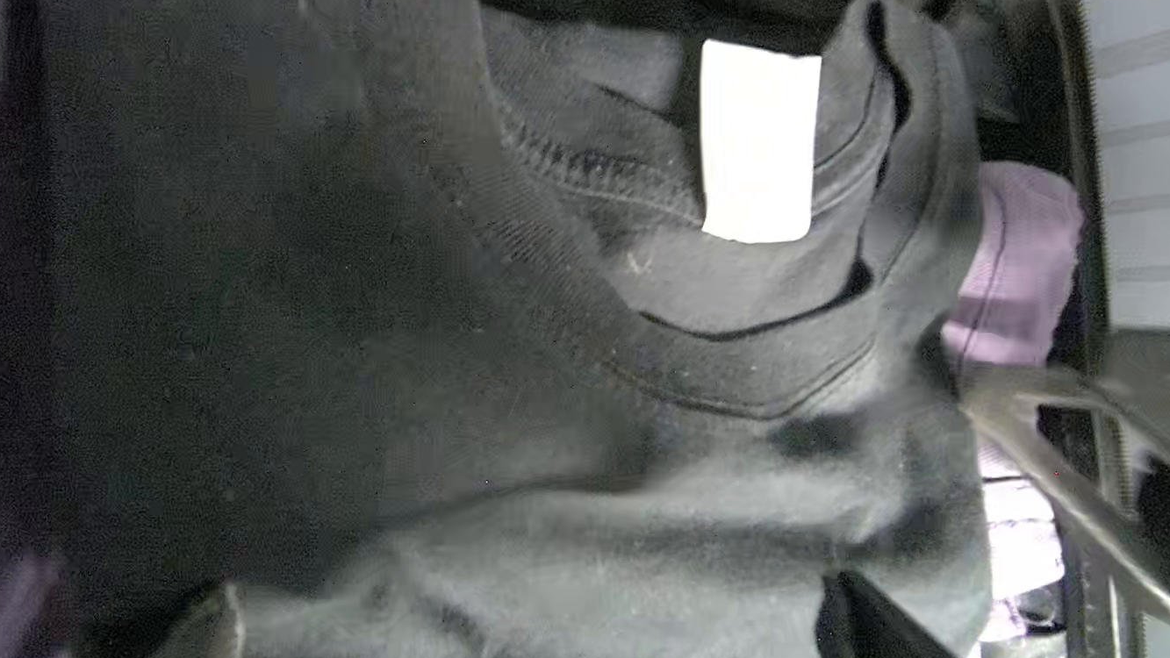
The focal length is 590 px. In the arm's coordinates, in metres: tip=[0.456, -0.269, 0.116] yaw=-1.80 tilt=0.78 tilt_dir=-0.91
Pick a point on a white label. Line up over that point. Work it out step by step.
White label: pixel (759, 88)
Going straight down, the gripper lands at: (486, 584)
Error right in the image ≈ 0.075 m
Error up in the image ≈ 0.100 m
Image right, in the arm's axes = (cos(yaw), sin(yaw)) = (cos(-1.80), sin(-1.80)) = (-0.227, -0.974)
Image up, in the arm's axes = (-sin(yaw), cos(yaw)) = (0.974, -0.227)
Move = error right * image right + error up * image up = 0.075 * (-0.227, -0.974) + 0.100 * (0.974, -0.227) = (0.080, -0.096) m
Target = tip + move = (0.456, -0.269) + (0.080, -0.096) = (0.536, -0.365) m
Distance to move = sqrt(0.080^2 + (-0.096)^2) = 0.125 m
Already lined up (within 0.02 m)? 0.125 >= 0.02, so no
